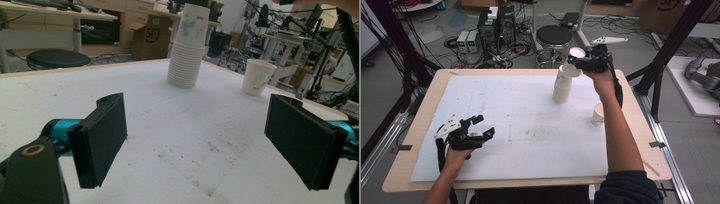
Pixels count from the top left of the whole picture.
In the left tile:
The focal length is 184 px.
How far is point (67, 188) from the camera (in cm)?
16.3
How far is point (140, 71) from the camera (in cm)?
46.9
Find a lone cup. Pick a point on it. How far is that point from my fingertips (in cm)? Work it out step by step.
Where the fingertips would meet: pixel (195, 114), depth ≈ 11.4 cm
Lone cup: pixel (257, 76), depth ≈ 45.2 cm
Forward = object depth - fingertip depth = 45.2 - 11.4 = 33.8 cm
Right of the fingertips ≈ 18.3 cm
Down from the fingertips ≈ -6.9 cm
Distance = √(forward² + right² + down²) = √(33.8² + 18.3² + (-6.9)²) = 39.1 cm
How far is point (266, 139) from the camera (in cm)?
30.2
